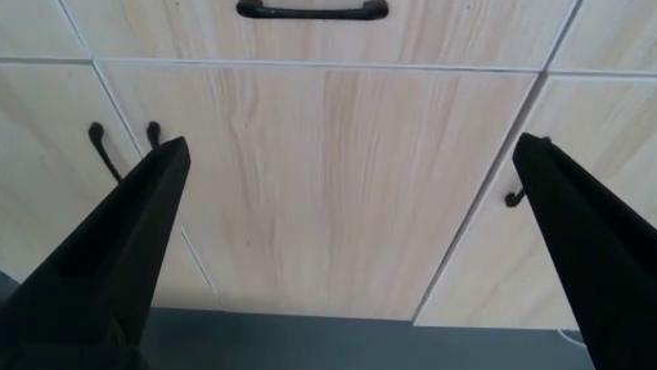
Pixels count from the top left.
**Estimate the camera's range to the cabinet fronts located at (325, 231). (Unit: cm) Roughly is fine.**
71 centimetres

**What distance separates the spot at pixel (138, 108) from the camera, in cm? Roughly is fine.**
44 centimetres

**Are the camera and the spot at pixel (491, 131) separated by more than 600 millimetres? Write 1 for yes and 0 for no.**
0

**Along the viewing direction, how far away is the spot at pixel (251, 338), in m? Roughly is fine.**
1.05 metres

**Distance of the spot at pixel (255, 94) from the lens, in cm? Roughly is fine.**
42 centimetres

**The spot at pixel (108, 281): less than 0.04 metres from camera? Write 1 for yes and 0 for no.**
0

